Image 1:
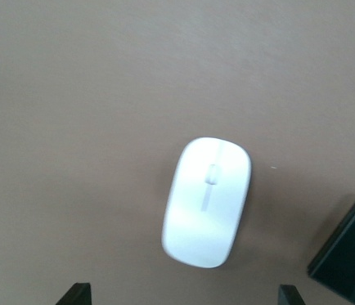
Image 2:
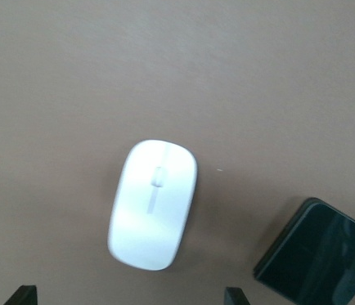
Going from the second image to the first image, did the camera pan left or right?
left
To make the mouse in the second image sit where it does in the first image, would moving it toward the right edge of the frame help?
yes
